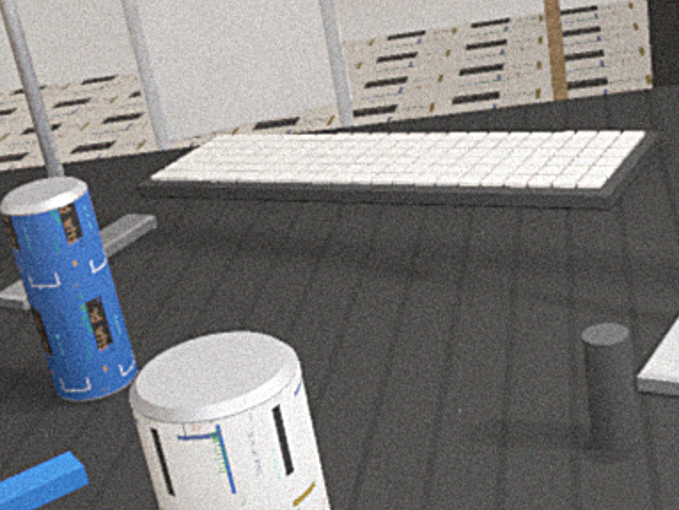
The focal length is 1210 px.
Say which is more distant from the camera: the keyboard at (413,169) or the can at (236,473). Tell me briefly.
Answer:
The farther one is the keyboard.
Say which is more distant from the camera: the block at (32,489) or the spot at (295,498). Tell me briefly.
Answer:
The farther one is the block at (32,489).
Say which is more distant from the camera: the spot at (600,280) or the spot at (176,411). Tell me briefly.
Answer:
The farther one is the spot at (600,280).
Say which is more distant from the camera: the spot at (566,108) or the spot at (339,445). Tell me briefly.
Answer:
The farther one is the spot at (566,108).
